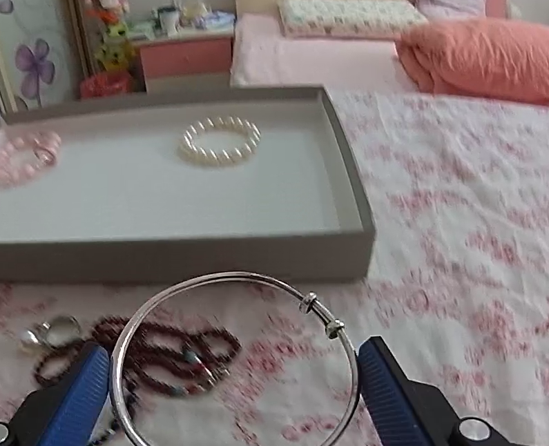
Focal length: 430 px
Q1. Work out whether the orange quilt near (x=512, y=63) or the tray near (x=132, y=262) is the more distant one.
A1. orange quilt

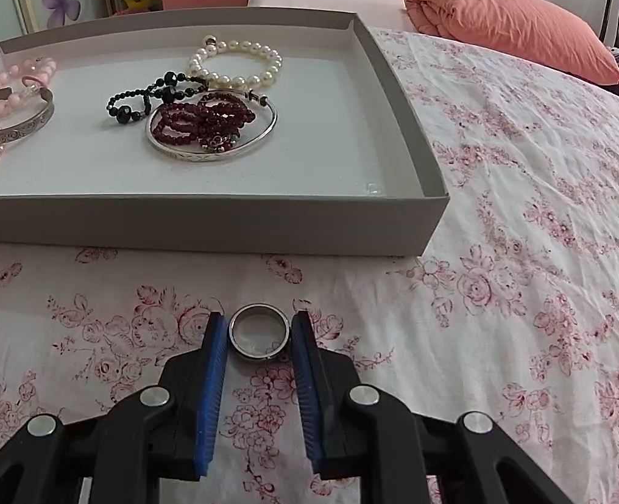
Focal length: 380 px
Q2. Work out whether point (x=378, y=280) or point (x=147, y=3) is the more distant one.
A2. point (x=147, y=3)

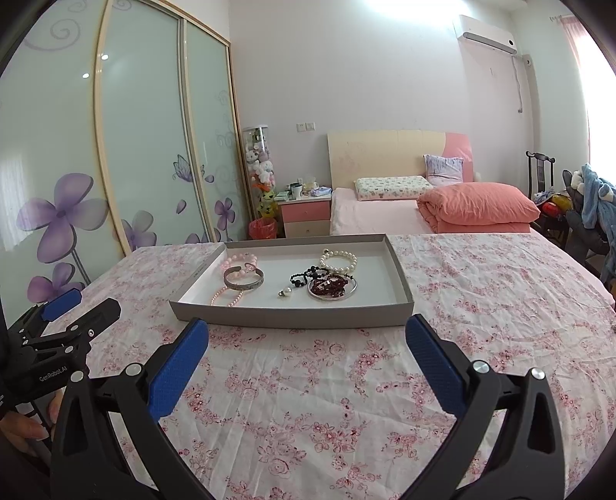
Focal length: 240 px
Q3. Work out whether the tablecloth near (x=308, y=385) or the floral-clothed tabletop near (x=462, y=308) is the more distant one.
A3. floral-clothed tabletop

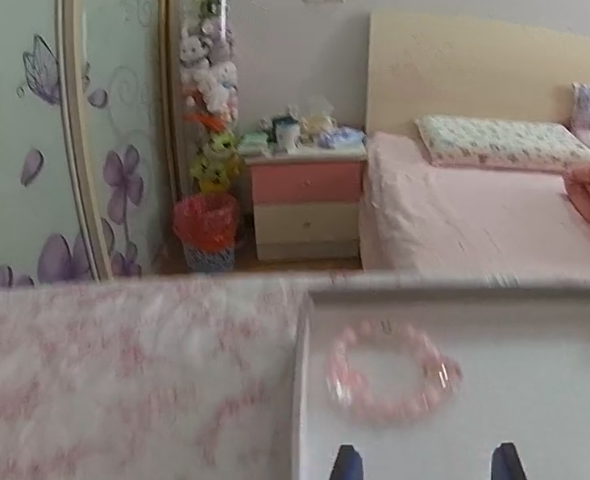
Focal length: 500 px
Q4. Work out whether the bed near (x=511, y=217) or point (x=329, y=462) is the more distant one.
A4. bed near (x=511, y=217)

